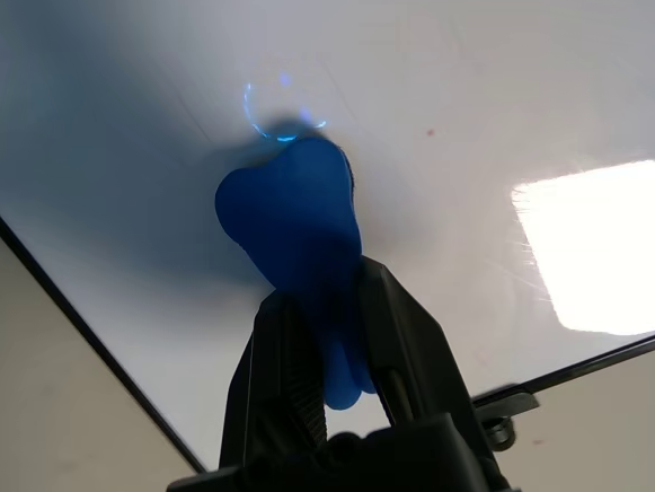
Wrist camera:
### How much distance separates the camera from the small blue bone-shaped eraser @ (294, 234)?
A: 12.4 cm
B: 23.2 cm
A

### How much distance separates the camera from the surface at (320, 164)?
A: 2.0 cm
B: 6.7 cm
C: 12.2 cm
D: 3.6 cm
C

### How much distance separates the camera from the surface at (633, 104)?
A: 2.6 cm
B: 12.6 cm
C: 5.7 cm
B

